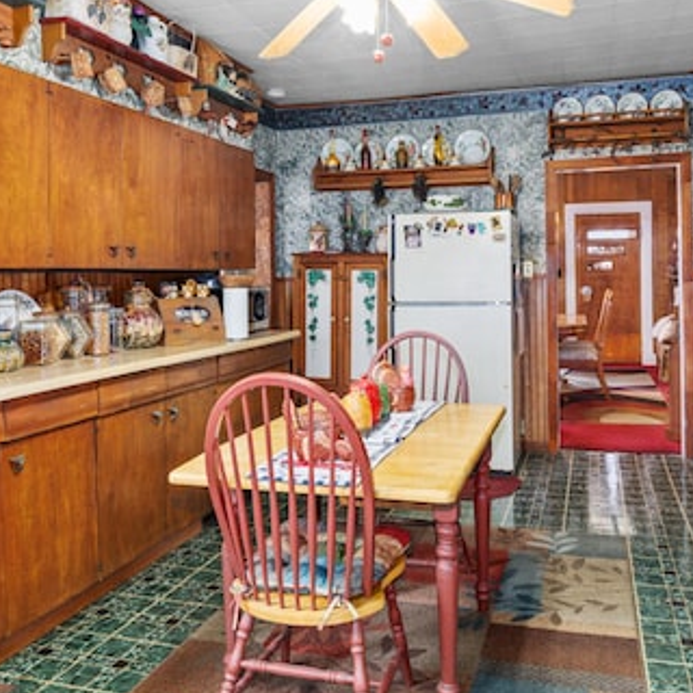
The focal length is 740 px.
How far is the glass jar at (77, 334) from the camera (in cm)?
336.7
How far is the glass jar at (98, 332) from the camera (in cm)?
345.1
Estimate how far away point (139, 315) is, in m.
3.827
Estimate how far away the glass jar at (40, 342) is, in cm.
313.1
